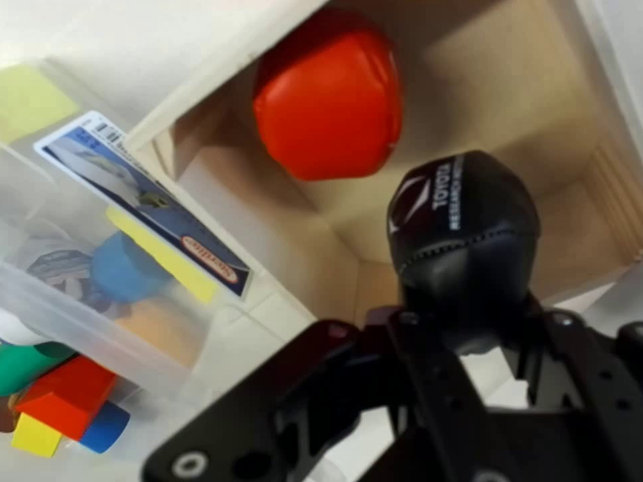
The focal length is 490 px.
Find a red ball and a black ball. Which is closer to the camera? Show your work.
Red ball: pixel (331, 110), depth ≈ 15.8 cm
Black ball: pixel (469, 221), depth ≈ 13.4 cm
Comparison: 13.4 < 15.8
Answer: black ball
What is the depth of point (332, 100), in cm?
15.6
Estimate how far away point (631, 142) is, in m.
0.142
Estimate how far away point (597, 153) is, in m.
0.204
